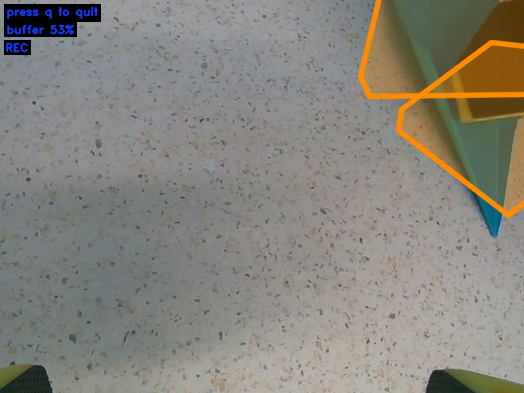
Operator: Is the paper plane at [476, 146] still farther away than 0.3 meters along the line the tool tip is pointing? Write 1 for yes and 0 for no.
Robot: 0
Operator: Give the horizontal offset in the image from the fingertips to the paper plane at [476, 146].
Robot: Maybe 0.160 meters to the right.
